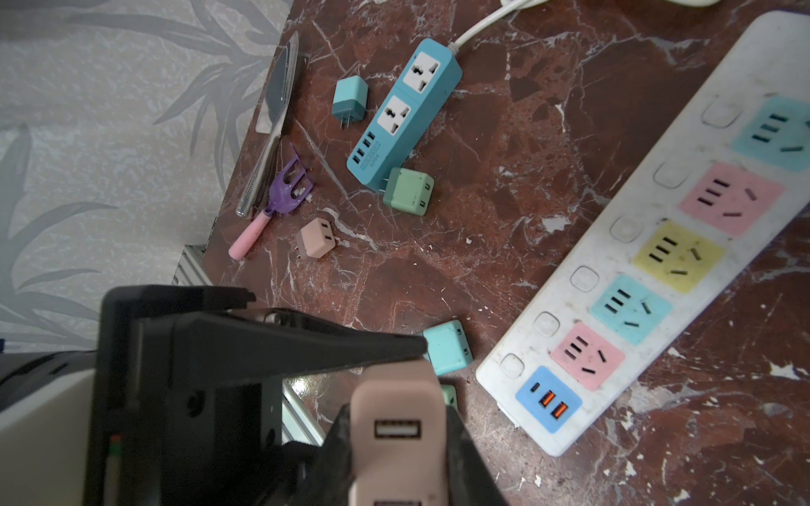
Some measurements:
**Question:** How far does the camera sit from the white power strip at (718, 187)? I need it in meters.
**Answer:** 0.181 meters.

**Question:** What gripper opening do I need for the teal plug at (350, 99)? I need it in meters.
**Answer:** 0.045 meters.

